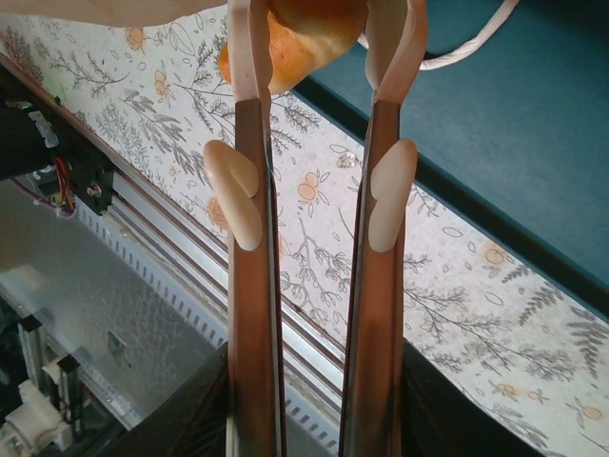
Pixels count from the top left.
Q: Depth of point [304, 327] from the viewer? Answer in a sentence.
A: The depth is 29.7 centimetres.
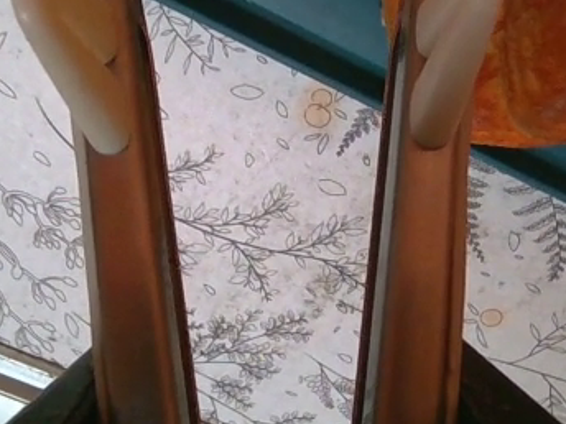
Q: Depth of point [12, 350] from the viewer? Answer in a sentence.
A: The depth is 25.1 centimetres.
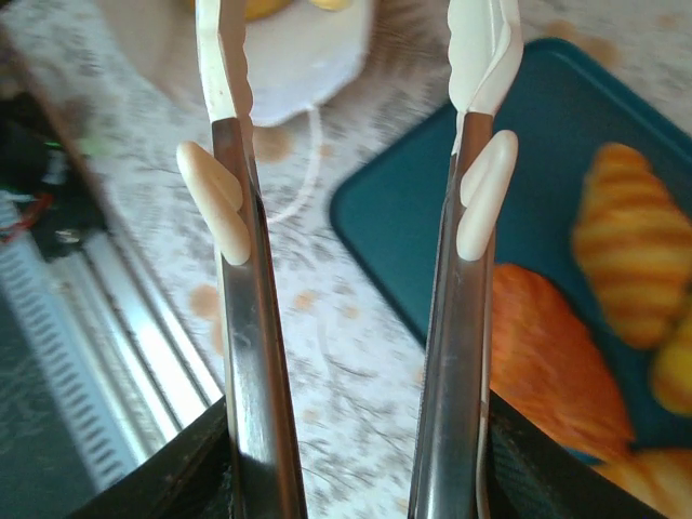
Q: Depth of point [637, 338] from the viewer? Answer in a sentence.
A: The depth is 28.8 centimetres.
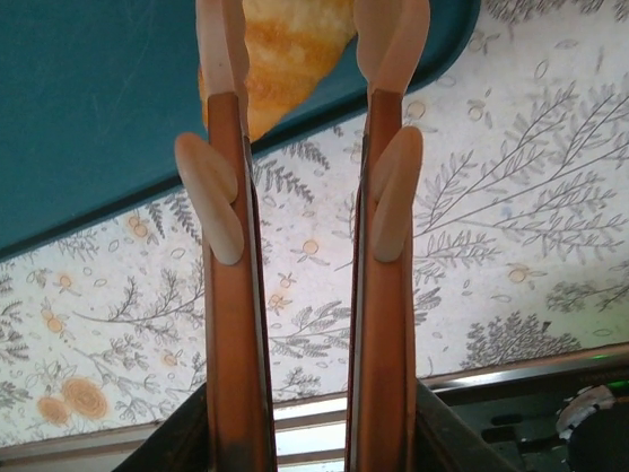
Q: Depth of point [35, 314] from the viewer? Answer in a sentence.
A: The depth is 30.8 centimetres.
